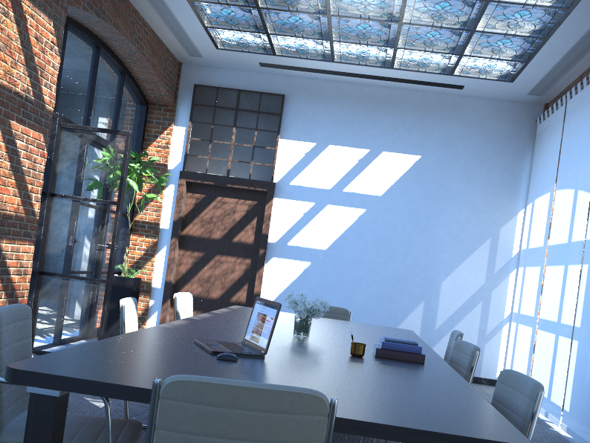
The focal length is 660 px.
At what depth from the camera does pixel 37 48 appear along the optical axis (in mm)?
5677

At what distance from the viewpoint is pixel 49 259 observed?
23.1ft

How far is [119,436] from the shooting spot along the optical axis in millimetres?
2976

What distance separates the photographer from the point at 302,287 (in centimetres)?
938

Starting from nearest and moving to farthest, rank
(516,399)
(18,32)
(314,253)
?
1. (516,399)
2. (18,32)
3. (314,253)

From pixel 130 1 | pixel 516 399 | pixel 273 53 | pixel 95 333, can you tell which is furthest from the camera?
pixel 273 53

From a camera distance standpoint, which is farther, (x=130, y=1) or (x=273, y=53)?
(x=273, y=53)

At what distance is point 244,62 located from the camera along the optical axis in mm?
9304

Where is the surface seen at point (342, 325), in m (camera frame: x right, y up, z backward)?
(0.43, -0.95, -5.96)

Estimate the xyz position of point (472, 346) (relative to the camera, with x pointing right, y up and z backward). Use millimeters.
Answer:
(1175, -826, -4281)

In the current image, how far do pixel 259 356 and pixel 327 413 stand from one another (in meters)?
1.27

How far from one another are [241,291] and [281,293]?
1.91 feet

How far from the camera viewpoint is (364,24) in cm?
737

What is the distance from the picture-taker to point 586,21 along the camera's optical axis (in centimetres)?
642

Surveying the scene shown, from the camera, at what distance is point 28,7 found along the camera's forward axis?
18.0ft

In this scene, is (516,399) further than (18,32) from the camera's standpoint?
No

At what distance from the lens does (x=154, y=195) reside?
8686mm

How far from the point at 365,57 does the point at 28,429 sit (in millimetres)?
6998

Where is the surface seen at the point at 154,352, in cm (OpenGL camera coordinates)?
(-63, -59, -296)

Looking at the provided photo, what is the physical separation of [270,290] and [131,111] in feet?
10.4

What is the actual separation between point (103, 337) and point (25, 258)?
144 cm

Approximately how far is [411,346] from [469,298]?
5.61m

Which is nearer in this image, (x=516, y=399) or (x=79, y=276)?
(x=516, y=399)
